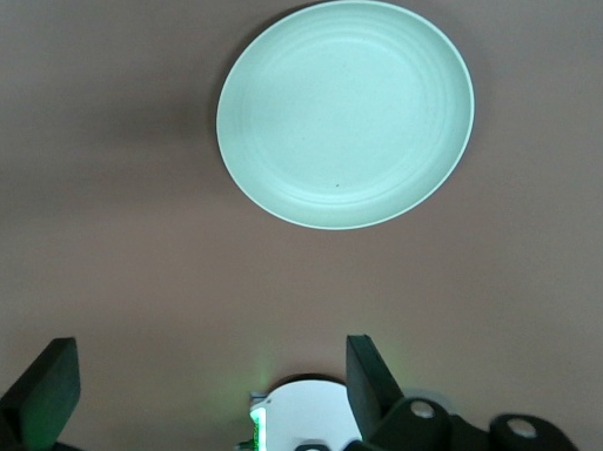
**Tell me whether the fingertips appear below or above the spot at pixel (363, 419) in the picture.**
Above.

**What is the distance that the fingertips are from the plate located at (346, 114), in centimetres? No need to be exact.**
30 centimetres.

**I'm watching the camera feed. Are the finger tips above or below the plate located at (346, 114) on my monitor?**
Below.

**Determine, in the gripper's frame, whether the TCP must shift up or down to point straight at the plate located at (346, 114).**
Up.

